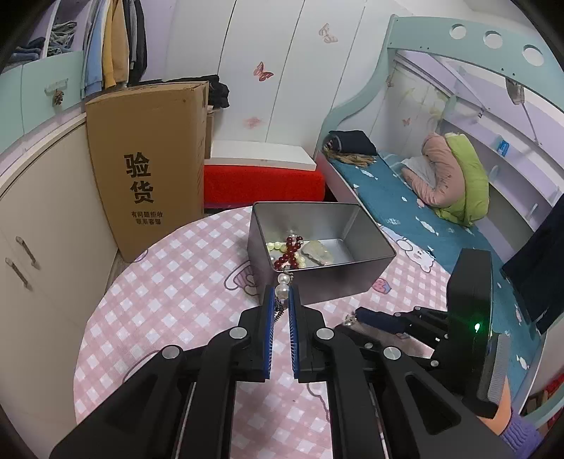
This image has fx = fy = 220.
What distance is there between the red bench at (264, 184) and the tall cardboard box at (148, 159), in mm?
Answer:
I'd say 730mm.
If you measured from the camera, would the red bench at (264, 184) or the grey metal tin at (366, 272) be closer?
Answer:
The grey metal tin is nearer the lens.
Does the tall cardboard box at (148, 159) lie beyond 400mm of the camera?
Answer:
yes
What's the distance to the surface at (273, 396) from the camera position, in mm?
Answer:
About 154mm from the camera.
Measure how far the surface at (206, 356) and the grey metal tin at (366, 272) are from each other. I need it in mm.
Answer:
About 192mm apart.
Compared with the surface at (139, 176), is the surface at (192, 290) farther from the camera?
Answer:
no
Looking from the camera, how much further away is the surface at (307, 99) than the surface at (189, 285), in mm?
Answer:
The surface at (307, 99) sits 1052mm further back.
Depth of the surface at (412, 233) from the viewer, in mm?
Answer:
Estimated at 933mm.
